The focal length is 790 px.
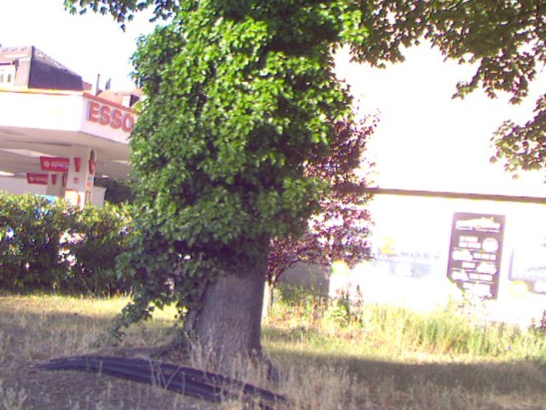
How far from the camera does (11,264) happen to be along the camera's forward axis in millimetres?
11257

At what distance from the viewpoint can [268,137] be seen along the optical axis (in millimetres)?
5747

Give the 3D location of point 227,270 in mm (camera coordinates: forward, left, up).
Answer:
(6149, 355, -485)

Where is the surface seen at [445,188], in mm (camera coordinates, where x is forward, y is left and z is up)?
(25045, -4953, 459)

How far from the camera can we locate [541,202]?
24.3 metres

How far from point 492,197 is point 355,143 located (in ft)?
42.8

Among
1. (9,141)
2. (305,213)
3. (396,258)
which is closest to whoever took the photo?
(305,213)

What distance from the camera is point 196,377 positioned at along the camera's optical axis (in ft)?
18.2

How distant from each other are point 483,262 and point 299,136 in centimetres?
1981

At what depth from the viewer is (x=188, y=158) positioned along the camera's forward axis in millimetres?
5524

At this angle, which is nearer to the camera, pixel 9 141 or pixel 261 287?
pixel 261 287

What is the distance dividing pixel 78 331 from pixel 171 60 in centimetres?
380

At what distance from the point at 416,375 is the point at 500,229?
16731 mm

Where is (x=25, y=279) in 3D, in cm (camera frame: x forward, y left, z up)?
(1163, 375, -108)

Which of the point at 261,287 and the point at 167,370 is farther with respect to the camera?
the point at 261,287

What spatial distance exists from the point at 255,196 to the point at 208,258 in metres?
0.66

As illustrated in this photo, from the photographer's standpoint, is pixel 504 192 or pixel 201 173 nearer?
pixel 201 173

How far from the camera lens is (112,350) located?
619 centimetres

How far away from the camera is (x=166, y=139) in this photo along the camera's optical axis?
5.61 meters

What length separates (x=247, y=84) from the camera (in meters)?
5.70

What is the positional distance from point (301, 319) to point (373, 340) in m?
1.70

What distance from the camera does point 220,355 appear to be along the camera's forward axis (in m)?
6.05

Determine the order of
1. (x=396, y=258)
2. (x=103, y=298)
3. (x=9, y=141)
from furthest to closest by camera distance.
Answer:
(x=396, y=258)
(x=9, y=141)
(x=103, y=298)
